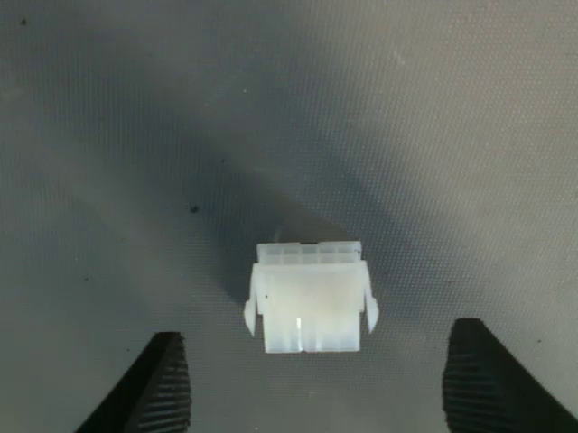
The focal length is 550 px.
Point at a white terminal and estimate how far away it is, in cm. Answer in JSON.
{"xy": [310, 299], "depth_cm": 11.6}
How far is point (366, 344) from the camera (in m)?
0.135
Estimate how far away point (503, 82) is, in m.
0.107
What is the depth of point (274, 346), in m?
0.122
